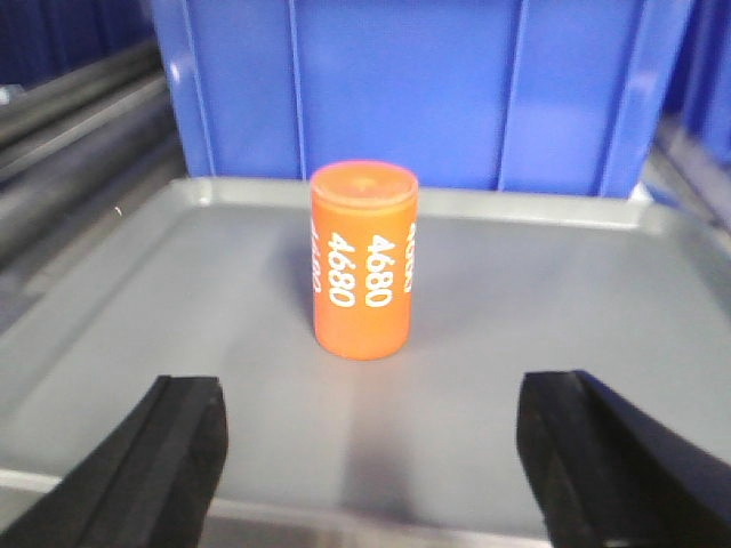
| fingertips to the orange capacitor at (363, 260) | 11.7 cm |
